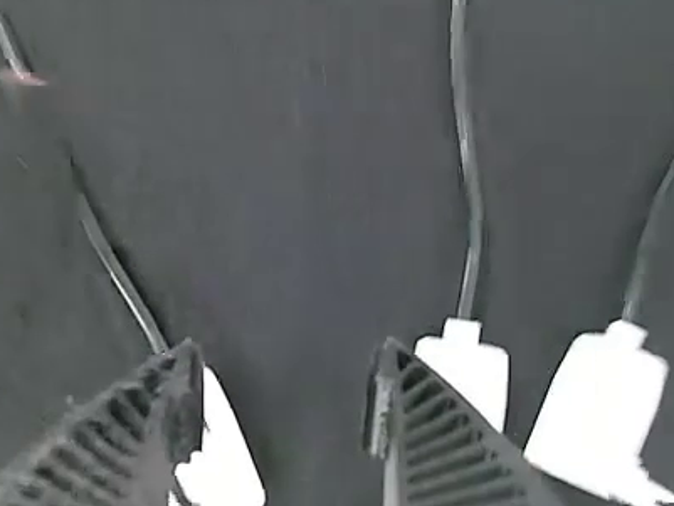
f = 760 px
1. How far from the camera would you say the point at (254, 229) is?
approximately 275 millimeters
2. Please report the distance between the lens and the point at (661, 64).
approximately 306 millimeters
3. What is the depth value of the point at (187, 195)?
approximately 272 millimeters
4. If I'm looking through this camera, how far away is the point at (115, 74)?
approximately 270 millimeters
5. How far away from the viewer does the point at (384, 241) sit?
approximately 283 millimeters
